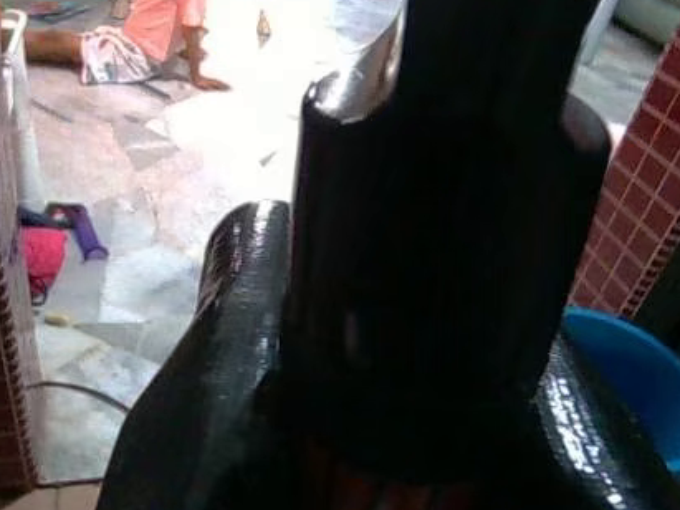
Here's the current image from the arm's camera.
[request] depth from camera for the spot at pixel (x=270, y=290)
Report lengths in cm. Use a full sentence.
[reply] The spot at pixel (x=270, y=290) sits 7.3 cm from the camera.
